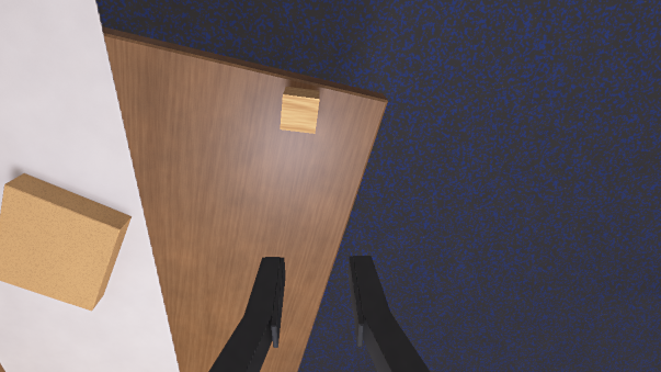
how far left or right do the fingers have to go to be in line with the cube at (299,110)

0.012 metres left

how far left right up down to get on the surface at (230,282)
A: 0.098 metres right and 0.189 metres down B: 0.098 metres right and 0.189 metres up C: 0.098 metres left and 0.189 metres up D: 0.098 metres left and 0.189 metres down

D

Give me the side offset to the box at (56,241), measured from the fingertips.
A: 0.255 metres right B: 0.255 metres left

B

Alignment to the surface at (134,62), two components please: lateral and vertical.
A: 0.149 metres left and 0.057 metres up B: 0.149 metres right and 0.057 metres down C: 0.149 metres right and 0.057 metres up D: 0.149 metres left and 0.057 metres down

A

Fingertips to the surface at (118,339): how far?
A: 0.757 metres B: 0.427 metres

B

